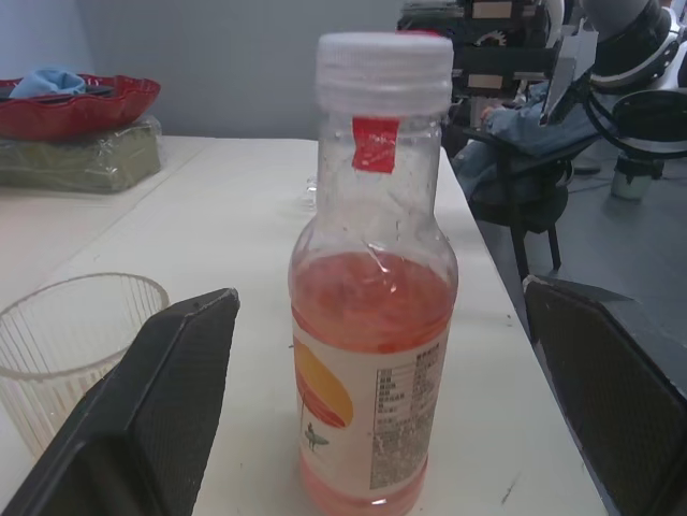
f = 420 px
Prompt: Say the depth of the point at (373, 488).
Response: The depth is 17.1 cm.

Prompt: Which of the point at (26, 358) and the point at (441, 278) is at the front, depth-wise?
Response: The closer one is the point at (441, 278).

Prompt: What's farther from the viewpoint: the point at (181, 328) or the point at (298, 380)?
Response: Farther: the point at (298, 380)

